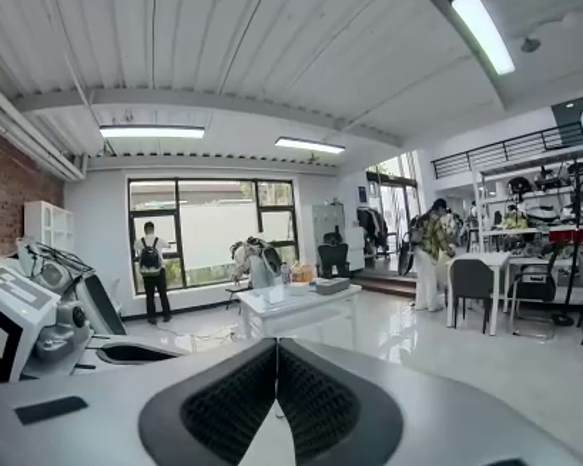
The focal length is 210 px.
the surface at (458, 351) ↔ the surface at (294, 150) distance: 14 feet
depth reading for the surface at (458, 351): 5 feet
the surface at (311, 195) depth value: 17 feet
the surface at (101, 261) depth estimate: 10 feet
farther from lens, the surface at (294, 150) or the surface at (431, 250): the surface at (294, 150)
